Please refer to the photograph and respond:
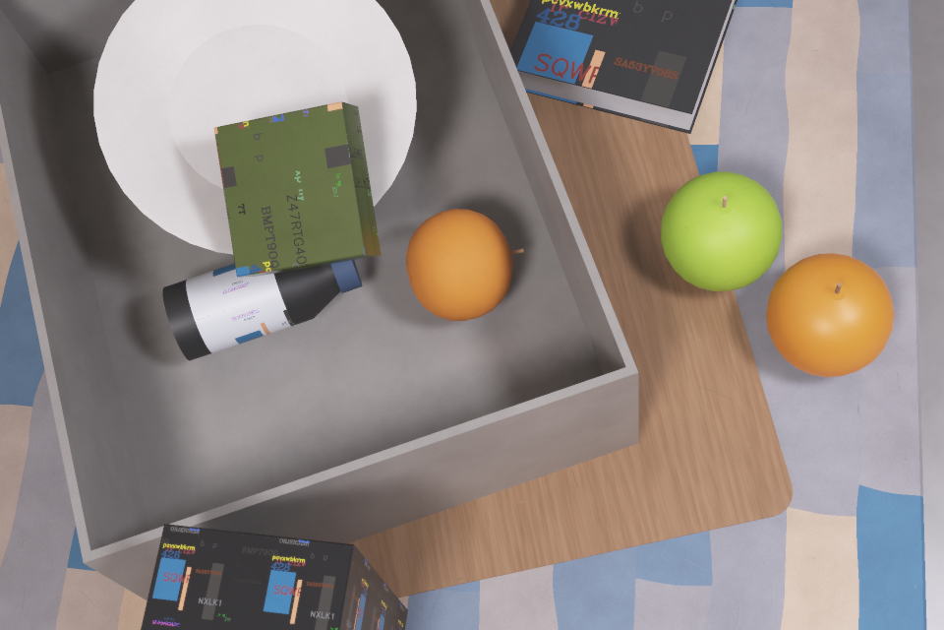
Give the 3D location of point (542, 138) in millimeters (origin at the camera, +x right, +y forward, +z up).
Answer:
(39, 757, 99)

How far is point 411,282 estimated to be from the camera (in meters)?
0.817

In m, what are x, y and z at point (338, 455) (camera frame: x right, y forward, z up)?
(-0.081, 0.822, -0.085)

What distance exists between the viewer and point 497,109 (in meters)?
0.904

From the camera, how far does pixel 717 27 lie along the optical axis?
34.79 inches

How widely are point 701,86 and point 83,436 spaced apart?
0.437 m

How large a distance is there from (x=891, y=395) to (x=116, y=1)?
56.4 centimetres

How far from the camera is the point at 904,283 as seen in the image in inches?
32.61

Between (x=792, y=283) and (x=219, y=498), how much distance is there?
36.3 cm

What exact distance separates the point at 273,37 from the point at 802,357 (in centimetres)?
36.9

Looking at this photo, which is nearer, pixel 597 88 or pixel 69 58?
pixel 597 88

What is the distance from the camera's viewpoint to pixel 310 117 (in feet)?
2.446

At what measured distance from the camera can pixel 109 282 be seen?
0.886m

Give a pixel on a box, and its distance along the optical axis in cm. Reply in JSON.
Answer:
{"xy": [297, 190], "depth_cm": 75.0}

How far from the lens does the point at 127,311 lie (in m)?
0.876

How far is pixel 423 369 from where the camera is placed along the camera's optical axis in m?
0.837

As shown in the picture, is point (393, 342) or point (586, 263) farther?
point (393, 342)

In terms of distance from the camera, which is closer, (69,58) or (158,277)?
(158,277)
